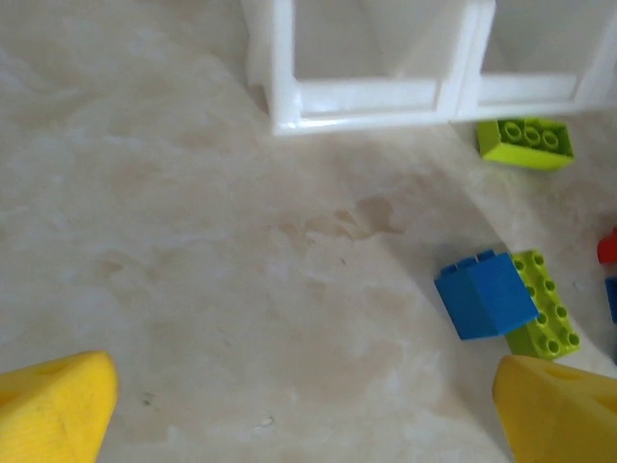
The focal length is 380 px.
the blue lego at <487, 299>, width

4.4 cm

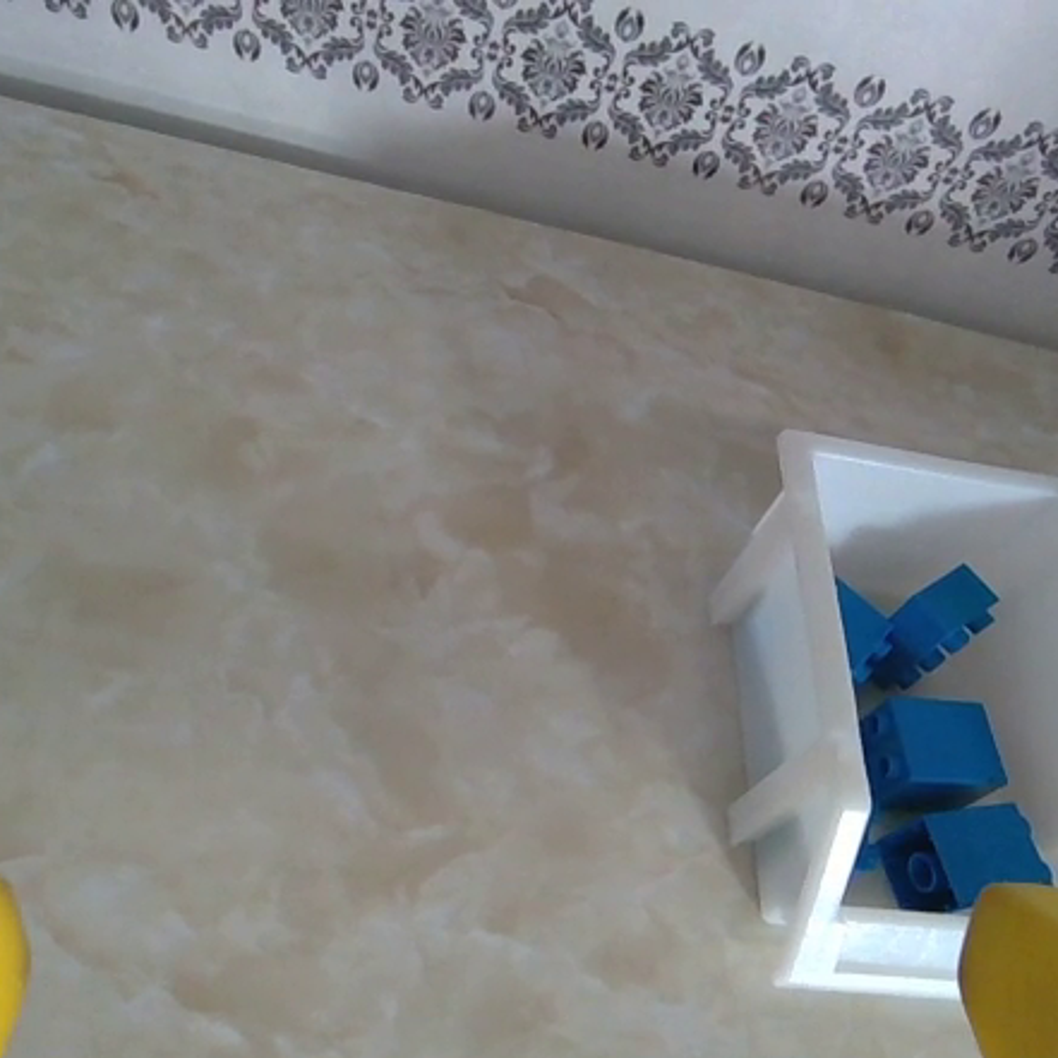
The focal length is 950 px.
the blue brick at <946, 612>, width

2.6 cm

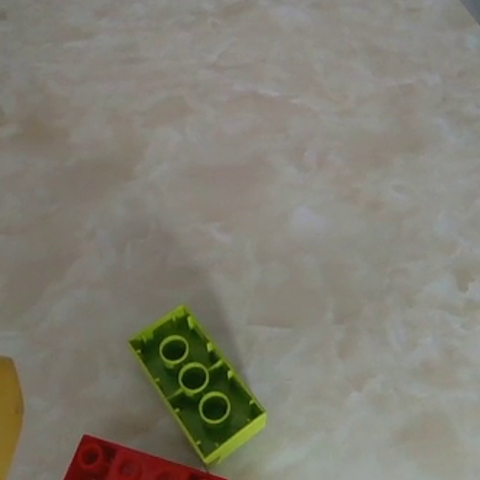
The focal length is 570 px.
the lime green brick at <210, 402>, width

3.2 cm

